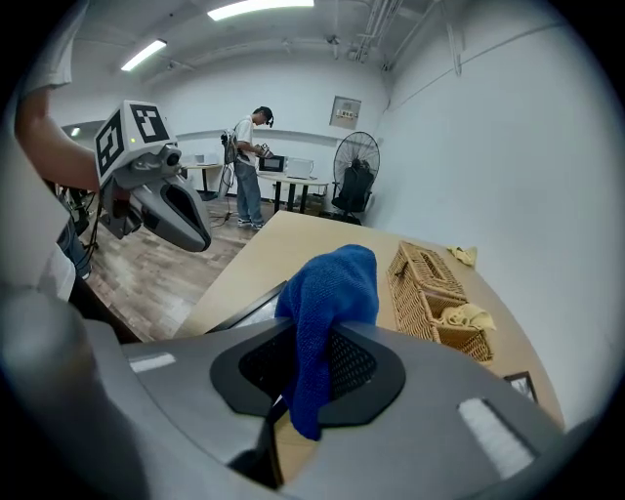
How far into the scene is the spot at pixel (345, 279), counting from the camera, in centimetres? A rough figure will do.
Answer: 10 cm
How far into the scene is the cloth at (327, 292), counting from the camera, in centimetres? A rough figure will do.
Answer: 9 cm
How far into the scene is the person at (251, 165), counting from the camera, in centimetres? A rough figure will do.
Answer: 152 cm
